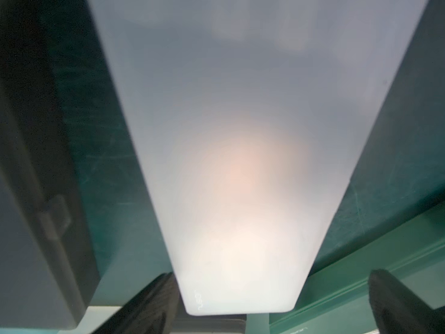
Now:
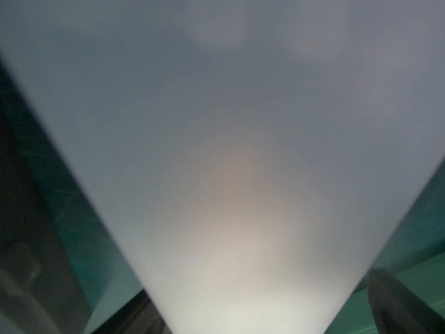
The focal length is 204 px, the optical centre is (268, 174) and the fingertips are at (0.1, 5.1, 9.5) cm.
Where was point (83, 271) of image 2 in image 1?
[97, 235]
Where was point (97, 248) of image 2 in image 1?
[114, 211]
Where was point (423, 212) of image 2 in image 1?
[387, 182]
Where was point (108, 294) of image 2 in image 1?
[117, 260]
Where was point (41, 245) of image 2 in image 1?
[72, 203]
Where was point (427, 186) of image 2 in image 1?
[387, 160]
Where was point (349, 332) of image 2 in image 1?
[329, 293]
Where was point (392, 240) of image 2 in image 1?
[363, 209]
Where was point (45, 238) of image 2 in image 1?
[73, 198]
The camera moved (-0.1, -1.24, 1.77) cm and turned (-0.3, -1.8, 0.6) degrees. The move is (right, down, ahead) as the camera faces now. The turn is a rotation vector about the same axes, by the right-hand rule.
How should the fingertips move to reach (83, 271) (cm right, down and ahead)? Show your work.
In image 1: (97, 235)
Lens distortion: small
Without the rotation = (97, 235) rotated by (0.3, 1.8, -0.6) degrees = (109, 234)
Parallax in y = 234 - 271 = -37 px
Pixels from centre = 234 - 174 = 60 px
Depth = (focal length · move down - pixels from centre · move ahead) / parallax = (204 · (-1.24) - 60 · 1.77) / (-37) = (-252.96 - 106.2) / (-37) = -359.16 / (-37) = 9.7 cm
Right of the camera ≈ -8.9 cm
Down from the camera ≈ 4.4 cm
From the fingertips = (right, down, depth) - fingertips = (-8.9, 4.4, 9.7) - (0.1, 5.1, 9.5) = (-9.0, -0.7, 0.2) cm
Would closing now pinch that exact spot? no
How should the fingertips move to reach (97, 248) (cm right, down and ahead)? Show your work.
In image 1: (114, 211)
Lens distortion: small
Without the rotation = (114, 211) rotated by (0.3, 1.8, -0.6) degrees = (124, 211)
Parallax in y = 211 - 248 = -37 px
Pixels from centre = 211 - 174 = 37 px
Depth = (focal length · move down - pixels from centre · move ahead) / parallax = (204 · (-1.24) - 37 · 1.77) / (-37) = (-252.96 - 65.49) / (-37) = -318.45 / (-37) = 8.6 cm
Right of the camera ≈ -7.2 cm
Down from the camera ≈ 2.9 cm
From the fingertips = (right, down, depth) - fingertips = (-7.2, 2.9, 8.6) - (0.1, 5.1, 9.5) = (-7.3, -2.2, -0.9) cm
Would closing now pinch that exact spot? no
